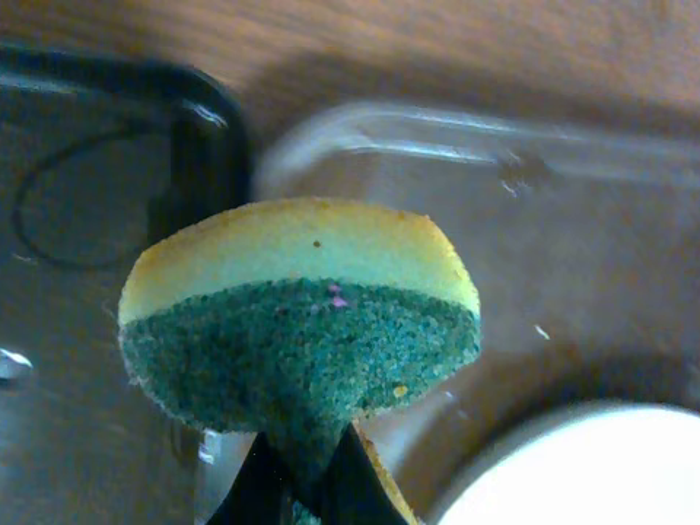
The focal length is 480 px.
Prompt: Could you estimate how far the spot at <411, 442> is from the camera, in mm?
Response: 212mm

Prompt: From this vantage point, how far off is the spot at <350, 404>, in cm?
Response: 7.7cm

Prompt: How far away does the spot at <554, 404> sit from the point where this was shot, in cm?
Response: 22.6cm

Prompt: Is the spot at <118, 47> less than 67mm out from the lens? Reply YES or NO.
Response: NO

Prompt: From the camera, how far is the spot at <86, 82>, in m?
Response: 0.144m

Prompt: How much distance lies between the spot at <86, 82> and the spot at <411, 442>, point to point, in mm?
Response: 189mm

